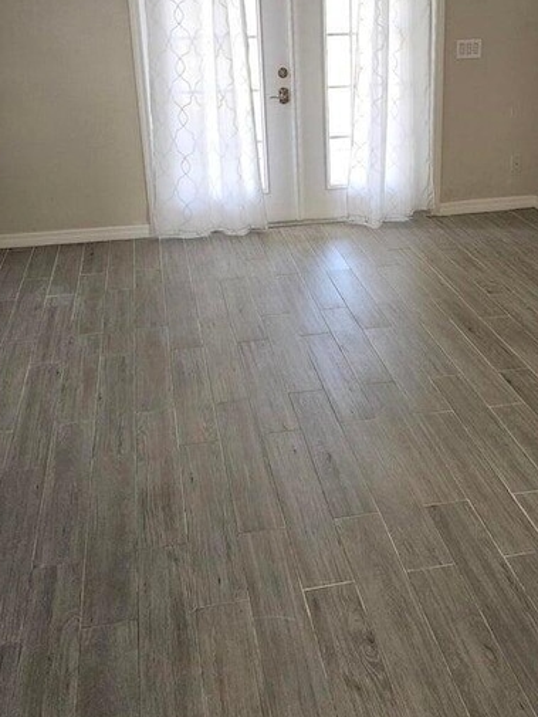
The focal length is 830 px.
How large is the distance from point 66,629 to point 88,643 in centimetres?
9

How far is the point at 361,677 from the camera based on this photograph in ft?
6.92

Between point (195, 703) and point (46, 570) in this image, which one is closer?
point (195, 703)

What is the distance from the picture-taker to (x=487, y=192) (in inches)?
227

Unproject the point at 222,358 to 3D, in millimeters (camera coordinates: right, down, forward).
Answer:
(-206, -5, 3794)

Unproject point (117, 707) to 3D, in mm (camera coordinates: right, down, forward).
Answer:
(-353, 820, 2081)

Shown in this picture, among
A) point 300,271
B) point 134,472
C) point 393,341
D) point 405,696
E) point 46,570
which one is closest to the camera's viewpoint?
point 405,696

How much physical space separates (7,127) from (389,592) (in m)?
3.97

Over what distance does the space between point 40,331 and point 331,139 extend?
2439 millimetres

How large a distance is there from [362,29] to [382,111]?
0.52 meters

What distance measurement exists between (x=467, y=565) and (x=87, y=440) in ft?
4.95

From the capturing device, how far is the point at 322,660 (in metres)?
2.17

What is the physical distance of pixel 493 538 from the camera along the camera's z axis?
2552 millimetres

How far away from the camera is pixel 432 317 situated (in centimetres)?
412

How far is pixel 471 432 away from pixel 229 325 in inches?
57.4

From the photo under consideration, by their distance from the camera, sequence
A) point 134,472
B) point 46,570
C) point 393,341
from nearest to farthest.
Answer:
point 46,570
point 134,472
point 393,341

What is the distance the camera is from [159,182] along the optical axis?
17.4 feet

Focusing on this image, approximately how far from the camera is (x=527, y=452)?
9.76 ft

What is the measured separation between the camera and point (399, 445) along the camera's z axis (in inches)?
121

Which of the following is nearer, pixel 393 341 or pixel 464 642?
pixel 464 642

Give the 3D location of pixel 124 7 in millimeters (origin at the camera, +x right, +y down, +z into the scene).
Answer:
(-872, -2115, 4955)

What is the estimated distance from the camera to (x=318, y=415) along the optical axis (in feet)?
10.8

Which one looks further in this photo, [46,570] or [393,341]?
[393,341]
